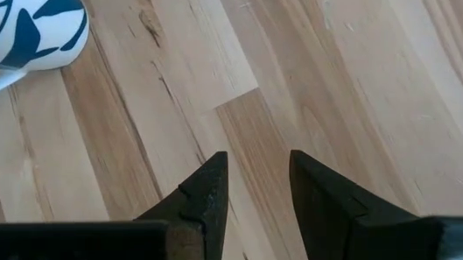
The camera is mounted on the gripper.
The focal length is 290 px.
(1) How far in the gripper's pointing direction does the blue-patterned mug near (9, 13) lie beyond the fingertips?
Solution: 0.059 metres
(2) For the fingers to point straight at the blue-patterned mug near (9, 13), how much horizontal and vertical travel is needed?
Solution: left by 0.127 metres, then up by 0.053 metres
